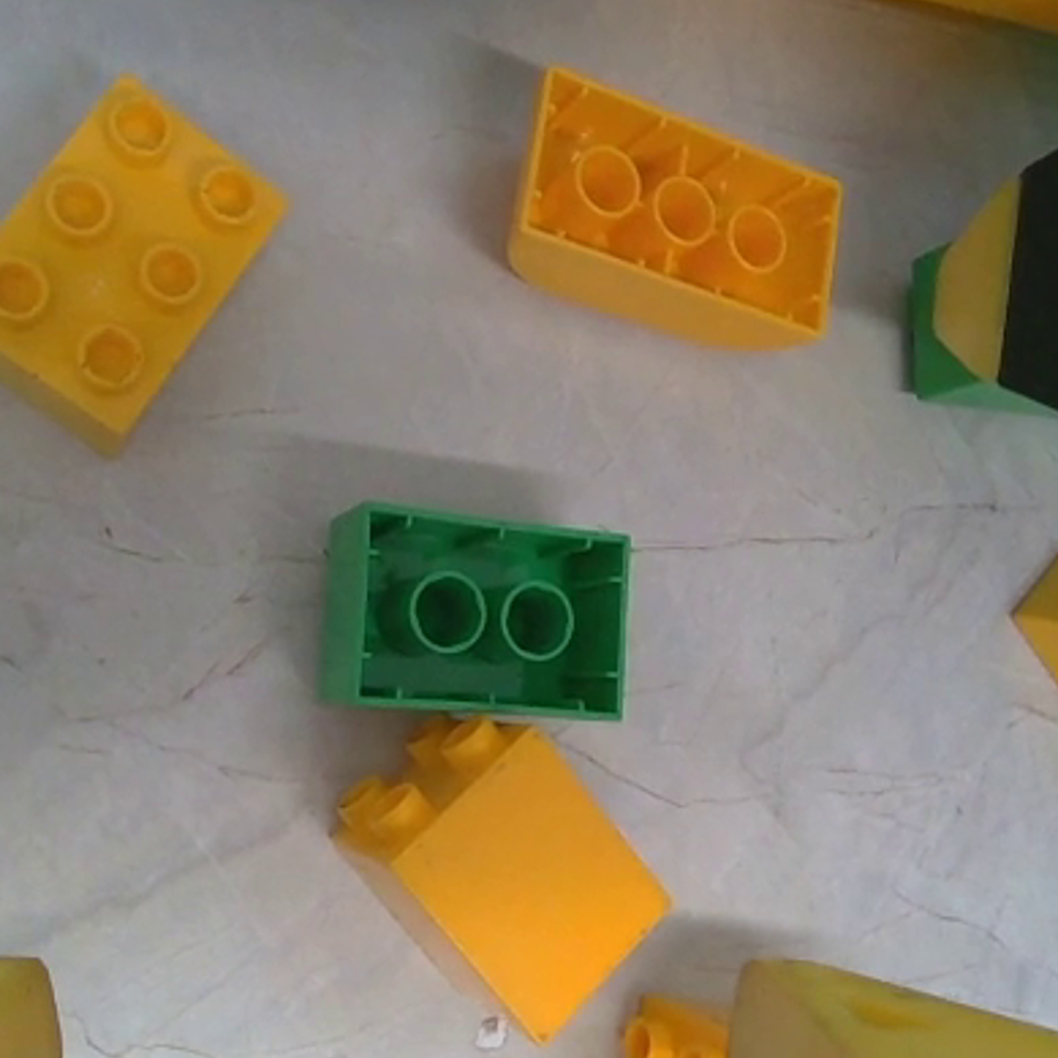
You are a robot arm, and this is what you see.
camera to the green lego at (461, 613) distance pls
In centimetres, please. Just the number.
17.5
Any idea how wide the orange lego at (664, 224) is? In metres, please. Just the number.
0.035
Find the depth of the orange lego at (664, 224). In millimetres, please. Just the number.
198
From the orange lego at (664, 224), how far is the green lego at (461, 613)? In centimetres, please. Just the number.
8.5
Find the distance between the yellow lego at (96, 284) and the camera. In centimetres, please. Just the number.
15.8
